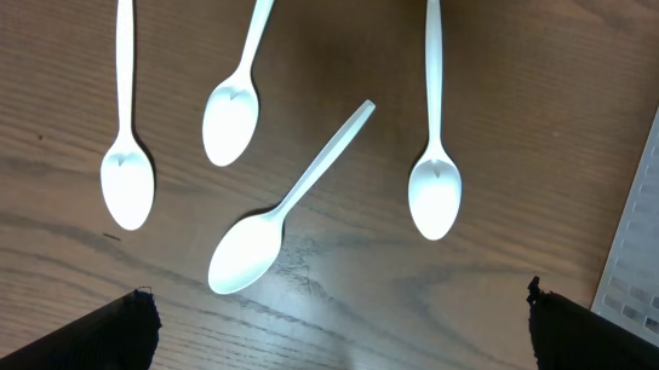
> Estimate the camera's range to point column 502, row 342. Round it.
29 cm
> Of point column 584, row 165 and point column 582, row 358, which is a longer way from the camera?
Point column 584, row 165
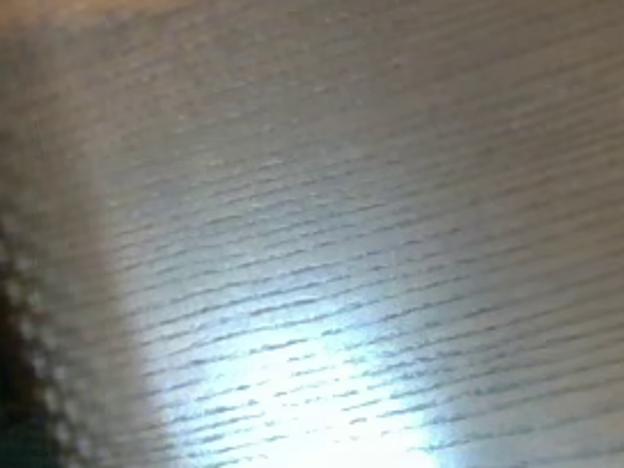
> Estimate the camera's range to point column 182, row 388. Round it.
24 cm
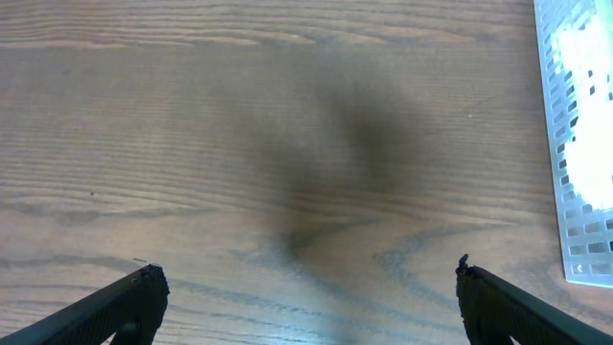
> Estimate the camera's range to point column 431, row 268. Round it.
25 cm
